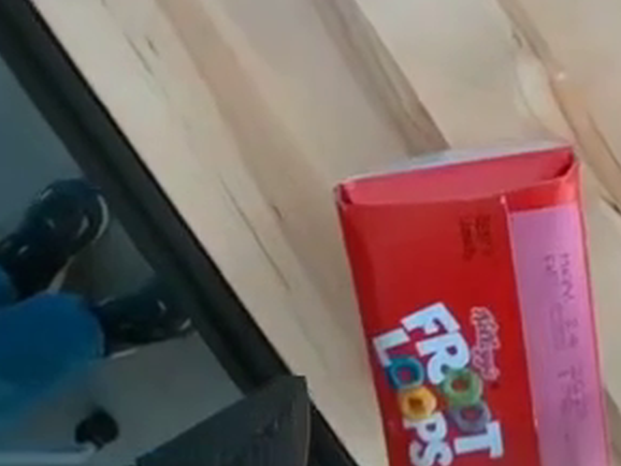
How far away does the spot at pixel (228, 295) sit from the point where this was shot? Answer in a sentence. In camera coordinates, the spot at pixel (228, 295) has a depth of 26.8 centimeters.
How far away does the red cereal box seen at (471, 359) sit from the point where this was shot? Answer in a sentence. In camera coordinates, the red cereal box seen at (471, 359) has a depth of 11.5 centimeters.
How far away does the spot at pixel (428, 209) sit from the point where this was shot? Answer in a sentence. In camera coordinates, the spot at pixel (428, 209) has a depth of 11.4 centimeters.
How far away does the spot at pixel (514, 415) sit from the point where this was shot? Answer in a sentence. In camera coordinates, the spot at pixel (514, 415) has a depth of 11.4 centimeters.
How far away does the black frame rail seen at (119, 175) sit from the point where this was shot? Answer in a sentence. In camera coordinates, the black frame rail seen at (119, 175) has a depth of 27.3 centimeters.
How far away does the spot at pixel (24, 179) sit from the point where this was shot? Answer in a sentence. In camera coordinates, the spot at pixel (24, 179) has a depth of 126.4 centimeters.
